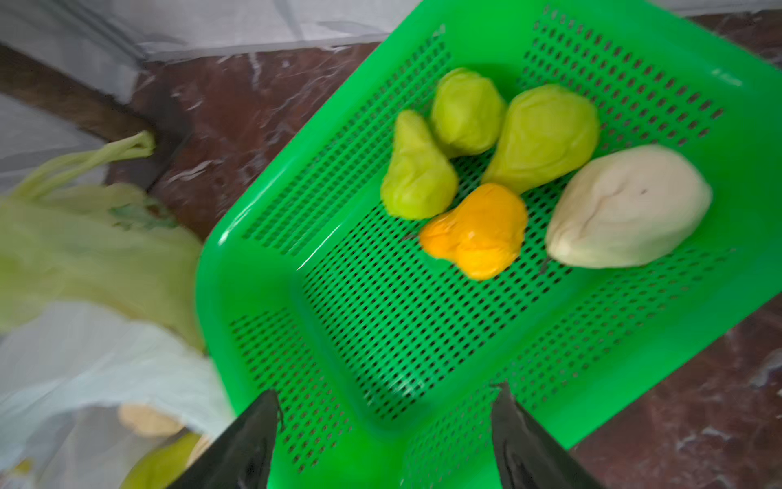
1. How far in the gripper's pointing direction does the yellow-green bag @ x=93, y=243 lie beyond the fingertips?
roughly 16.4 centimetres
2. How far left/right must the TCP travel to sit in line with the yellow-green bag @ x=93, y=243?
27.0 centimetres to the left
